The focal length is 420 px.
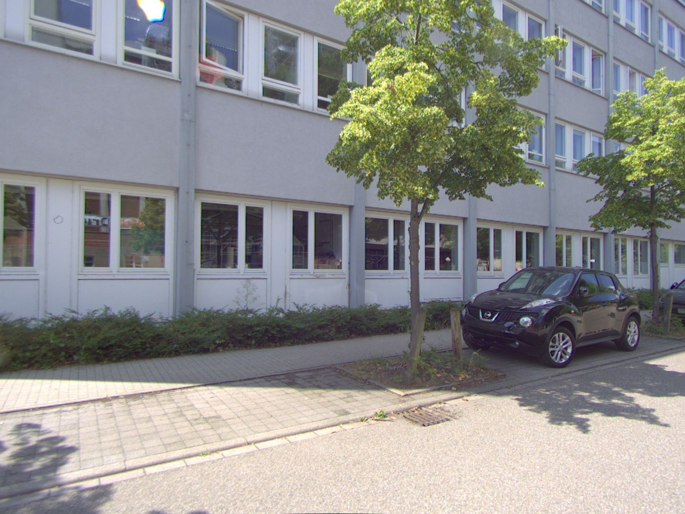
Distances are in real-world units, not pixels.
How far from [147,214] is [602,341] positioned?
36.3 ft

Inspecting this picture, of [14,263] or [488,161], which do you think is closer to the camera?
[488,161]

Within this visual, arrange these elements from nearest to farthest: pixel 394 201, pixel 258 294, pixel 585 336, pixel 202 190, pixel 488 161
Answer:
pixel 394 201
pixel 488 161
pixel 585 336
pixel 202 190
pixel 258 294

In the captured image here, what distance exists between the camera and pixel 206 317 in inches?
329

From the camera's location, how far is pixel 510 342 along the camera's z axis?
273 inches

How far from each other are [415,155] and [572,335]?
13.6ft

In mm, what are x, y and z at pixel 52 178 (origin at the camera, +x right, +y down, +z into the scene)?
(-5617, -1449, 8076)

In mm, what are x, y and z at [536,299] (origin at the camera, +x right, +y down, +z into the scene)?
(3222, 679, 7059)

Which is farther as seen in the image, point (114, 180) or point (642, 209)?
point (642, 209)

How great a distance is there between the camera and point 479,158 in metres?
6.82

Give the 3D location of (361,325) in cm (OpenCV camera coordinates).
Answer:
(43, 145, 933)

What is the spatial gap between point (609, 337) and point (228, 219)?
37.5 feet

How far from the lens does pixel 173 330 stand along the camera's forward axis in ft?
23.6

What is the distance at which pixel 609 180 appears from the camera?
12.0m

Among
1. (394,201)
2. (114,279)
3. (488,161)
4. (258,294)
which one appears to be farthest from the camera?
(258,294)

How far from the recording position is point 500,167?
632cm

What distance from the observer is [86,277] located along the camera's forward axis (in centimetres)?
835

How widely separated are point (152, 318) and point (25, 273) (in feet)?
7.73

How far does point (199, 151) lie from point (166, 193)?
1.17 metres

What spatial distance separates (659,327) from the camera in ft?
33.4

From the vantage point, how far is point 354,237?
11.6m

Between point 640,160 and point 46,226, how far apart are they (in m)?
12.8

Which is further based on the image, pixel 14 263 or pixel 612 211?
pixel 612 211
